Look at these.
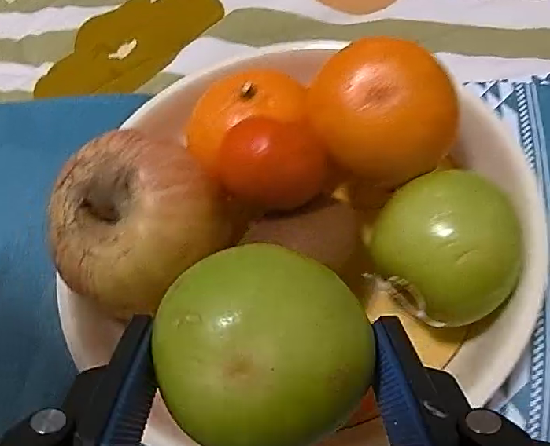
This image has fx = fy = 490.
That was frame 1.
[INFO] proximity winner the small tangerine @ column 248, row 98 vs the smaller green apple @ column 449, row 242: smaller green apple
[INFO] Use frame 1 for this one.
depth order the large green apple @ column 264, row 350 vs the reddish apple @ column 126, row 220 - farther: reddish apple
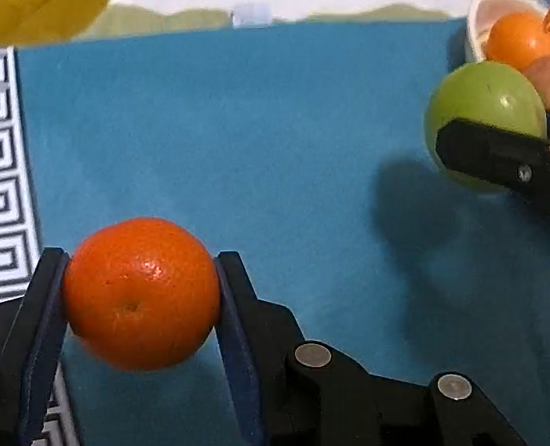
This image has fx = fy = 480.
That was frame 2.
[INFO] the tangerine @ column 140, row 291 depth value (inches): 4
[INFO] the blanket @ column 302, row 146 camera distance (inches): 9
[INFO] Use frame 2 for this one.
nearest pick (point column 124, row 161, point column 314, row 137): point column 124, row 161
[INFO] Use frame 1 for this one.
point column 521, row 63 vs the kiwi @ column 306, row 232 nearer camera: kiwi @ column 306, row 232
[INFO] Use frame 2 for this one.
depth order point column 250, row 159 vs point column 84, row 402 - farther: point column 250, row 159
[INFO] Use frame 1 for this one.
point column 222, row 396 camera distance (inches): 4
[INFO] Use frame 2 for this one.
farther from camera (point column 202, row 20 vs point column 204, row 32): point column 202, row 20
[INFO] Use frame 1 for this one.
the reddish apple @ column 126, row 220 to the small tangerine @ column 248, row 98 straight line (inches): 3
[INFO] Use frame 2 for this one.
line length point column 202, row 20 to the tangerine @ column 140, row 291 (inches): 18
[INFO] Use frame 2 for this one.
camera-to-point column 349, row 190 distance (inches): 9
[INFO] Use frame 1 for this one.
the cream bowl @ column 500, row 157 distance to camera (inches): 7
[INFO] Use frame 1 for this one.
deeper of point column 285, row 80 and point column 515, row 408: point column 285, row 80
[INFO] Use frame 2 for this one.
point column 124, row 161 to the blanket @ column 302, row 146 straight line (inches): 3
